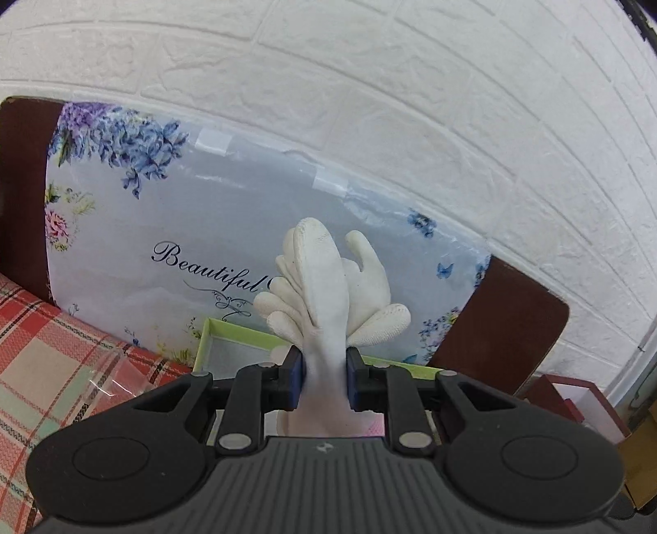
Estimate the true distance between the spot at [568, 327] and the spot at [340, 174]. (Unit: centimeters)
44.2 centimeters.
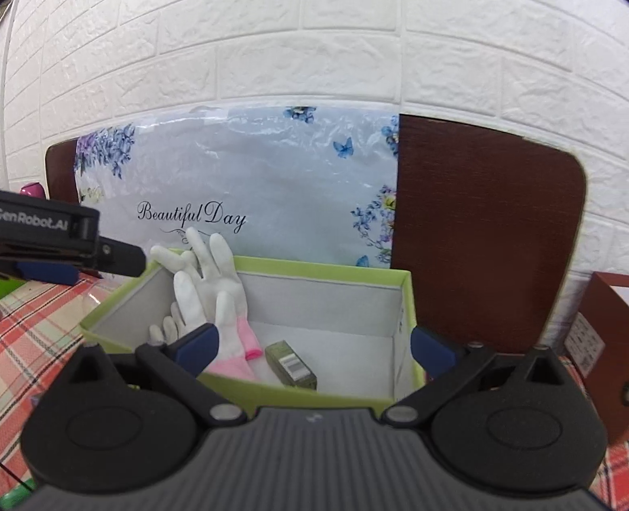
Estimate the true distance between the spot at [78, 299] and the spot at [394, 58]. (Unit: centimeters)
54.4 centimeters.
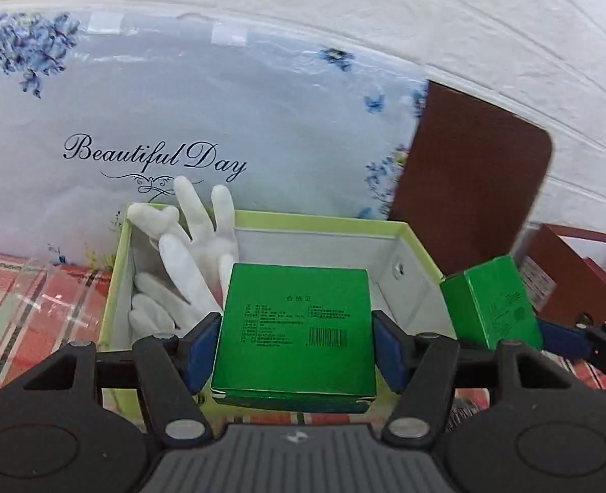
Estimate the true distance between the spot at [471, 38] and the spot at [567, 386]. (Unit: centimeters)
36.4 centimeters.
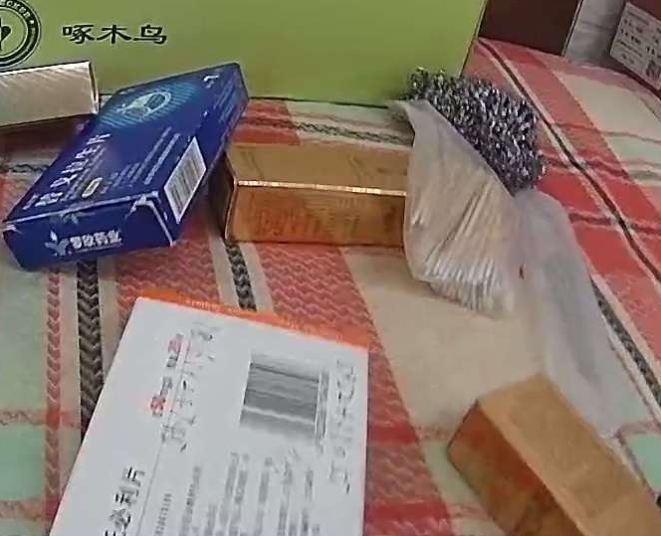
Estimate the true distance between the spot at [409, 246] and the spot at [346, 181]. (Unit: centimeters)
3.4 centimeters.
